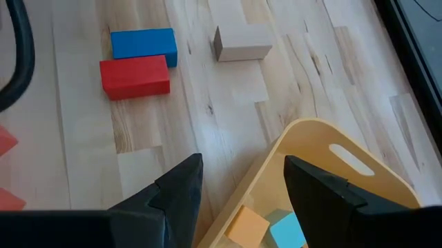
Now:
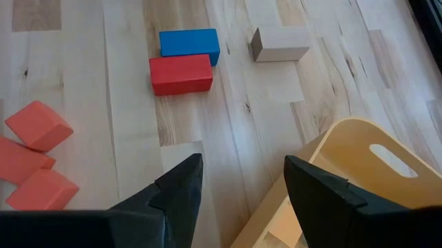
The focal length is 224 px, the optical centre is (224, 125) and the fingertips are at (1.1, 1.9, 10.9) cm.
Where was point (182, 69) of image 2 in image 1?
[136, 72]
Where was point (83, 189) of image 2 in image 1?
[30, 204]
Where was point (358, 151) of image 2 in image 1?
[317, 150]
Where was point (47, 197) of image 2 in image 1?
out of view
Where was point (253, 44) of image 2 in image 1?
[215, 43]
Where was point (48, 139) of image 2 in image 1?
out of view
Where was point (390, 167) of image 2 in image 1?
[349, 165]
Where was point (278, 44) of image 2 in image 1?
[240, 43]
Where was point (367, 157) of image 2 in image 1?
[327, 156]
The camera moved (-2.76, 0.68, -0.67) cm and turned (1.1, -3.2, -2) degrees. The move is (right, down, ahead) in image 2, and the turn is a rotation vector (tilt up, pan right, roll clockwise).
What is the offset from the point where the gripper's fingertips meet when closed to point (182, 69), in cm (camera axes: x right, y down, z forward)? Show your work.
Match in image 1: (136, 72)
Lens distortion: small
Corrected for the turn = (136, 72) rotated by (-1.1, 3.2, 2) degrees = (152, 75)
Parallax in x = 152 - 182 = -30 px
Pixels from centre = 152 - 224 = -72 px
Depth = (focal length * move right - pixels from centre * move ahead) / parallax = (224 * (-2.76) - (-72) * (-0.67)) / (-30) = (-618.24 - 48.24) / (-30) = -666.48 / (-30) = 22.2 cm
Right of the camera = (x - centre x) * depth / focal length = (182 - 224) * 22.2 / 224 = -4.2 cm
Down from the camera = (y - centre y) * depth / focal length = (69 - 125) * 22.2 / 224 = -5.5 cm
Offset = (right, down, depth) - fingertips = (-4.2, -5.5, 22.2) - (1.1, 1.9, 10.9) = (-5.3, -7.4, 11.3) cm
Between the fingers? no
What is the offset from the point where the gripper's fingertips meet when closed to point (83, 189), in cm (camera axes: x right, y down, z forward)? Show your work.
Match in image 1: (30, 204)
Lens distortion: small
Corrected for the turn = (30, 204) rotated by (-1.1, 3.2, 2) degrees = (47, 199)
Parallax in x = 47 - 83 = -36 px
Pixels from centre = 47 - 224 = -177 px
Depth = (focal length * move right - pixels from centre * move ahead) / parallax = (224 * (-2.76) - (-177) * (-0.67)) / (-36) = (-618.24 - 118.59) / (-36) = -736.83 / (-36) = 20.5 cm
Right of the camera ~ -13.1 cm
Down from the camera ~ 6.0 cm
Offset = (right, down, depth) - fingertips = (-13.1, 6.0, 20.5) - (1.1, 1.9, 10.9) = (-14.2, 4.1, 9.6) cm
Between the fingers? no
